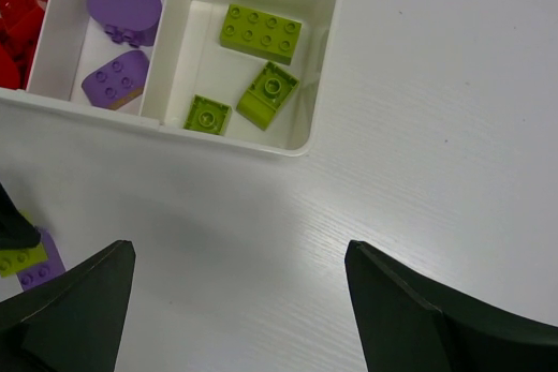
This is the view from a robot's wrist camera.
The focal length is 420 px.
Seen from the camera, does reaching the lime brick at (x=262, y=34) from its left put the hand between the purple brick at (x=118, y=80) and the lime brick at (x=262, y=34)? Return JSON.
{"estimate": "yes"}

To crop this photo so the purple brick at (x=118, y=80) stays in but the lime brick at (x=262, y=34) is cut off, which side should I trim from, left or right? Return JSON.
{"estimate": "right"}

